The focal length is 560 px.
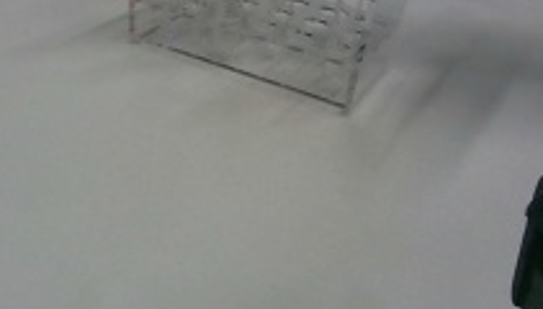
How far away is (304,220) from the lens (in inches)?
9.85

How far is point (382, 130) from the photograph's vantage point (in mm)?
323

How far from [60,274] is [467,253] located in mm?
167

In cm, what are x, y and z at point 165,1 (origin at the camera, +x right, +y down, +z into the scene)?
(-6.7, -9.7, 35.0)

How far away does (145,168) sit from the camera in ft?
0.862

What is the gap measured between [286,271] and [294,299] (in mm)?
14

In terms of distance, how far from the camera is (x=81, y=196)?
239mm

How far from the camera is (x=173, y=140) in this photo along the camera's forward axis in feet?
0.934

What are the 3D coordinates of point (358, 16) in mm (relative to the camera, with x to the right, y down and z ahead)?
(44, -72, 304)

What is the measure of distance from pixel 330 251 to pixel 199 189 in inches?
2.56

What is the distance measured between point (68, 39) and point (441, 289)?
0.903ft

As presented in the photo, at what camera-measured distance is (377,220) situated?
0.258m

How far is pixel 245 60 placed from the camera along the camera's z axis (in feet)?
1.140

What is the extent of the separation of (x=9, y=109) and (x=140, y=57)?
9.6 centimetres

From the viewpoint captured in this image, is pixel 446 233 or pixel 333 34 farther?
pixel 333 34

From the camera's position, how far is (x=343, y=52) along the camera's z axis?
31.7 centimetres

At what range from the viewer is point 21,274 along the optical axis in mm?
199

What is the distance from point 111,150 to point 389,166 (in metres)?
0.140

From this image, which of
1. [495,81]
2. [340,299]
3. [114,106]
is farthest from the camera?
[495,81]

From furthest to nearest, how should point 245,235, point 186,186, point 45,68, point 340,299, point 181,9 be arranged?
point 181,9
point 45,68
point 186,186
point 245,235
point 340,299

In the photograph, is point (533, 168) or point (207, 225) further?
point (533, 168)

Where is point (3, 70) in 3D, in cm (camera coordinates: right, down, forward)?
(-16.1, -5.1, 31.8)

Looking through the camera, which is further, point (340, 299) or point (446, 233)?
point (446, 233)
